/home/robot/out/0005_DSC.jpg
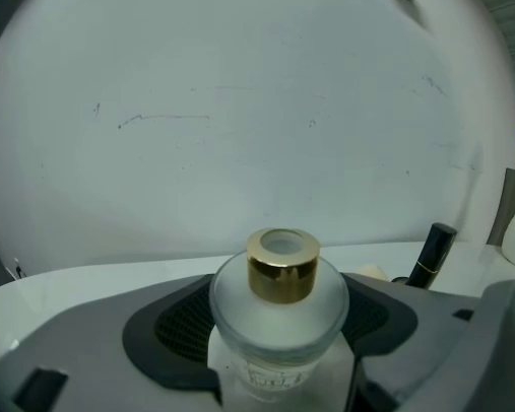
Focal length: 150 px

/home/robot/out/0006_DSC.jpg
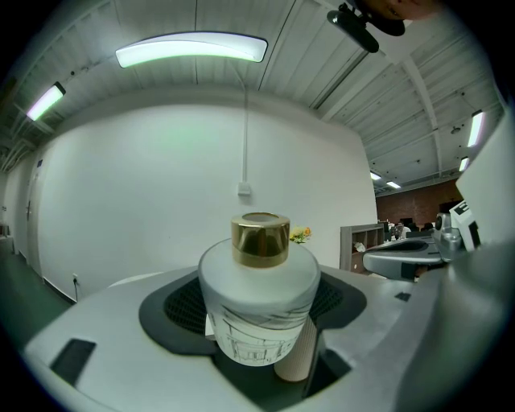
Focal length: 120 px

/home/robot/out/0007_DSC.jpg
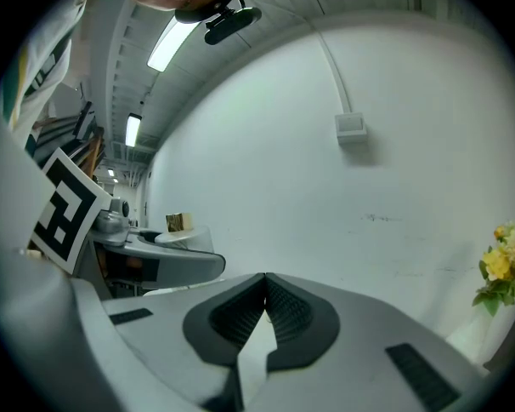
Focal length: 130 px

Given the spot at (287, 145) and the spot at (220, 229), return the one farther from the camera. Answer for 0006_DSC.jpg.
That would be the spot at (287, 145).
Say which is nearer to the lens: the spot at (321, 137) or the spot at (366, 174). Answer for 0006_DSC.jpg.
The spot at (321, 137) is closer.
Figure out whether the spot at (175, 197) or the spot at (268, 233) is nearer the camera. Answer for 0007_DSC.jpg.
That's the spot at (268, 233).
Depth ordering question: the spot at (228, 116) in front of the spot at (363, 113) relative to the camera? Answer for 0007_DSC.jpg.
Nope
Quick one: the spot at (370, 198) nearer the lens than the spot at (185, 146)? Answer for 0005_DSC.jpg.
Nope
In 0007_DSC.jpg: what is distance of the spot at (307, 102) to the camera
Around 38.6 centimetres.
